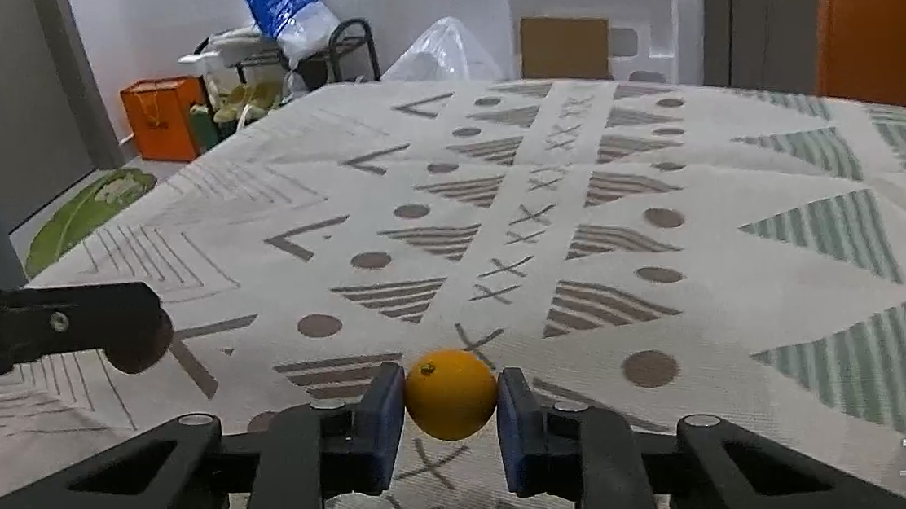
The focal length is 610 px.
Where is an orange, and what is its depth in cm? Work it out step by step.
Pixel: (448, 384)
Opposite edges: (418, 361), (482, 425)
Size in pixels = √((482 - 418)² + (425 - 361)²) = 91 px
True size ≈ 2.0 cm
Depth = focal length · true size / size in pixels = 610 · 2.0 / 91 = 13.4 cm
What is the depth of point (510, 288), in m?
0.244
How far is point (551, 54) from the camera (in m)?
1.617
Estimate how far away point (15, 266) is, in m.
1.303
